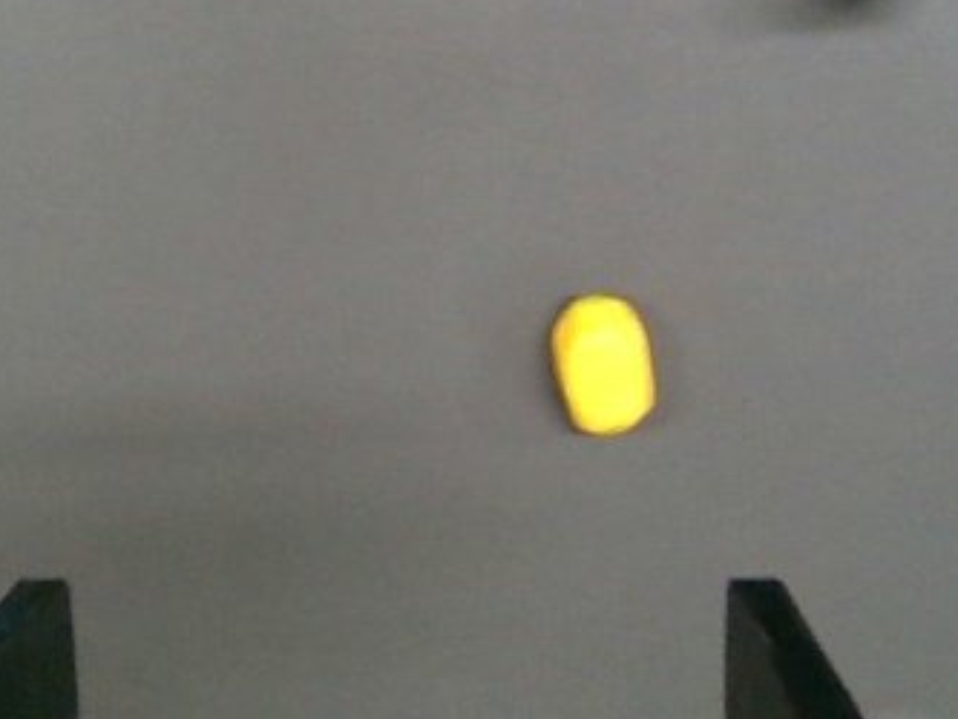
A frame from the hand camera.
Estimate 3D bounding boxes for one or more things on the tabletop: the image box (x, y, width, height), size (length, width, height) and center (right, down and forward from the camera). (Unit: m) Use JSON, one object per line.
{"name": "yellow object", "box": [552, 293, 104, 141], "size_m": [0.075, 0.052, 0.041], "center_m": [0.070, 0.000, 0.634]}

